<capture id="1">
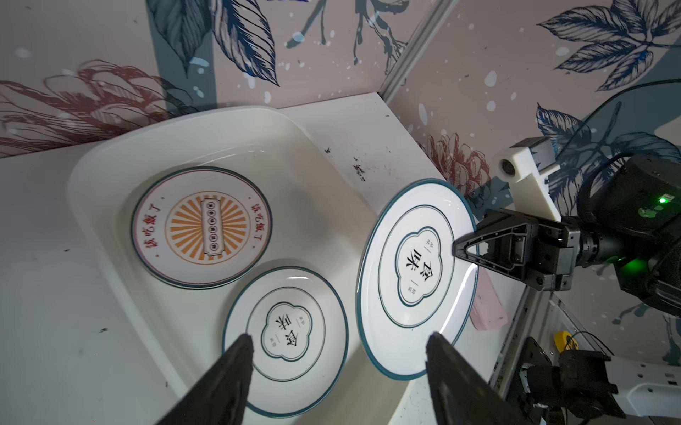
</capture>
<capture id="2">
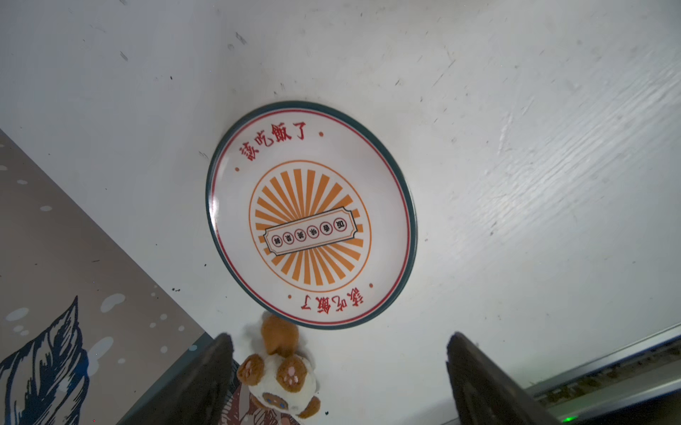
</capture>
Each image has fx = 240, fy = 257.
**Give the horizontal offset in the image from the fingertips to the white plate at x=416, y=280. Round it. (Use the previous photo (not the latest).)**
right: 8 cm

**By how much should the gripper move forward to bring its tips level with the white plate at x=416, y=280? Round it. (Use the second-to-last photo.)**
12 cm

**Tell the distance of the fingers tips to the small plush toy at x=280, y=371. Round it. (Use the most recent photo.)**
17 cm

